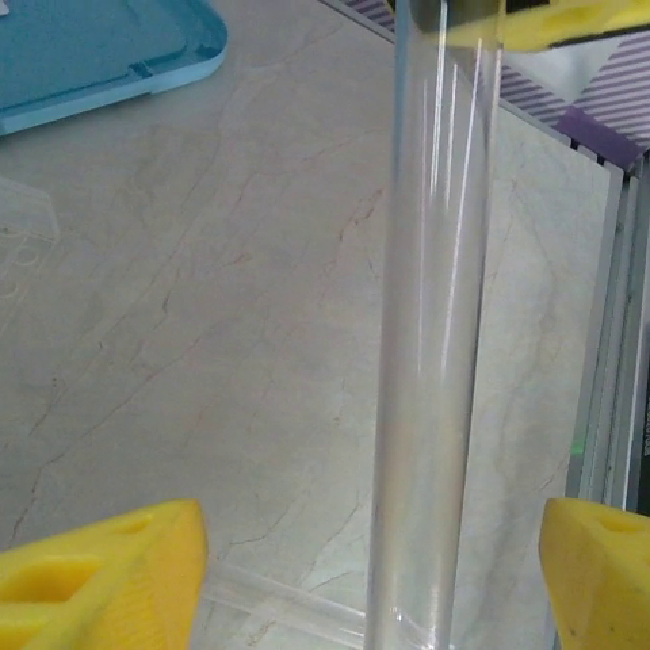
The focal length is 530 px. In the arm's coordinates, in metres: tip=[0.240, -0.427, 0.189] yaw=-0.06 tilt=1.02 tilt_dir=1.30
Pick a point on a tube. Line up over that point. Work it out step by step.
Tube: at (447, 67)
Spot straight below the gripper: (373, 528)
Error right in the image: about -0.010 m (measured in the arm's xy plane; from this camera angle, the point appears right of the landing spot)
Error up in the image: about 0.045 m
Image right, in the arm's axes = (cos(yaw), sin(yaw)) = (cos(-0.06), sin(-0.06)) = (0.998, -0.060)
Image up, in the arm's axes = (-sin(yaw), cos(yaw)) = (0.060, 0.998)
Move = error right * image right + error up * image up = -0.010 * (0.998, -0.060) + 0.045 * (0.060, 0.998) = (-0.007, 0.046) m
New position = tip + move = (0.240, -0.427) + (-0.007, 0.046) = (0.233, -0.381) m
Distance to move = sqrt((-0.007)^2 + 0.046^2) = 0.047 m
Lined up before moving (within 0.02 m)? 0.047 >= 0.02, so no
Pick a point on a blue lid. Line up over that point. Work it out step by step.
Blue lid: at (56, 60)
Spot straight below the gripper: (373, 528)
Error right in the image: about -0.145 m
Error up in the image: about 0.279 m
Image right, in the arm's axes = (cos(yaw), sin(yaw)) = (cos(-0.06), sin(-0.06)) = (0.998, -0.060)
Image up, in the arm's axes = (-sin(yaw), cos(yaw)) = (0.060, 0.998)
Move = error right * image right + error up * image up = -0.145 * (0.998, -0.060) + 0.279 * (0.060, 0.998) = (-0.128, 0.287) m
New position = tip + move = (0.240, -0.427) + (-0.128, 0.287) = (0.112, -0.140) m
Distance to move = sqrt((-0.128)^2 + 0.287^2) = 0.314 m
Lined up before moving (within 0.02 m)? 0.314 >= 0.02, so no
